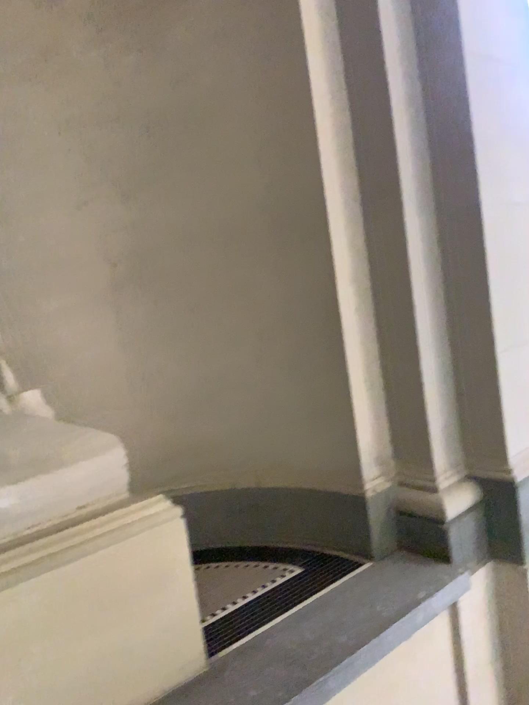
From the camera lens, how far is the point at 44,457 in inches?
59.8

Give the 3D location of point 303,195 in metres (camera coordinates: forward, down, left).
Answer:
(2.10, -0.55, -0.13)

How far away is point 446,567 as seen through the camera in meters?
2.04

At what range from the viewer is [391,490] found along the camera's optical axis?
2186 mm

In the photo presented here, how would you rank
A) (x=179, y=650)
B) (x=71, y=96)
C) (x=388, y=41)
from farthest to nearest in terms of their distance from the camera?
1. (x=71, y=96)
2. (x=388, y=41)
3. (x=179, y=650)

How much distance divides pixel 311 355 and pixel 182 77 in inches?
46.4

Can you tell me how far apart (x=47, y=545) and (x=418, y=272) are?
1.46 m

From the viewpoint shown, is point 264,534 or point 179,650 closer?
point 179,650

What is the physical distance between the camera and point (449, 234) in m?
2.10

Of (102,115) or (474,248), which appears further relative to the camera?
(102,115)

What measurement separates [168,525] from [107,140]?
5.06 feet

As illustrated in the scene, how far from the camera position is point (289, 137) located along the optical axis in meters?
2.10

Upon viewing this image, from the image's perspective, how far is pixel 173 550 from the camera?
157 centimetres

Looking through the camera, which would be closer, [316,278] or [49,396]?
[316,278]

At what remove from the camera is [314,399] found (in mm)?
2221

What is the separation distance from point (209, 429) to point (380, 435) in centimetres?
69

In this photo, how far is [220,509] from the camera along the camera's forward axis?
2420 mm

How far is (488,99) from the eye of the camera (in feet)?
6.86

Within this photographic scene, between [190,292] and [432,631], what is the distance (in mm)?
1520

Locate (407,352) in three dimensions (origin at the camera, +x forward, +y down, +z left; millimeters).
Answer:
(2098, 7, -506)

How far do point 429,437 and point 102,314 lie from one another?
135 centimetres

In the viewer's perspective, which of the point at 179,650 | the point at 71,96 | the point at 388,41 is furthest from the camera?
the point at 71,96

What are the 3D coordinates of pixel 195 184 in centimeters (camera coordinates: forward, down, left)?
(231, -65, 27)
